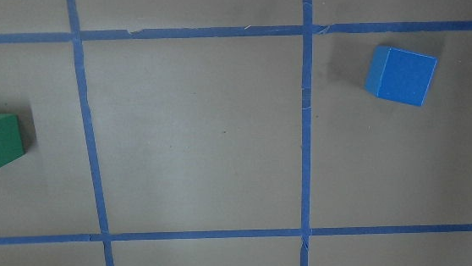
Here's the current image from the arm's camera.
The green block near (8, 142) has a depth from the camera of seventeen inches.
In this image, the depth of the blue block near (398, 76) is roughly fifteen inches.
